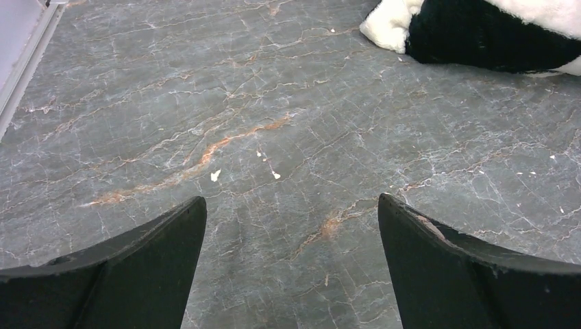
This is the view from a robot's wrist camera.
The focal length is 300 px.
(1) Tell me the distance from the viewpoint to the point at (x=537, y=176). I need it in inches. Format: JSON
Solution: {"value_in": 9.0}
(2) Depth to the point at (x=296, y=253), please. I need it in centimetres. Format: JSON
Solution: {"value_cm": 20.0}
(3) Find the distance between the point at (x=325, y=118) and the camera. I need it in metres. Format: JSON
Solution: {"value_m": 0.258}
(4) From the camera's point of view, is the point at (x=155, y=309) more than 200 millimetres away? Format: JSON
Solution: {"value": false}
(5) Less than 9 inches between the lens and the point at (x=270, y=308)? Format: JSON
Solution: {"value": true}
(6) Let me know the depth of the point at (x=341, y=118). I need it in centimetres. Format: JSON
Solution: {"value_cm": 25.7}
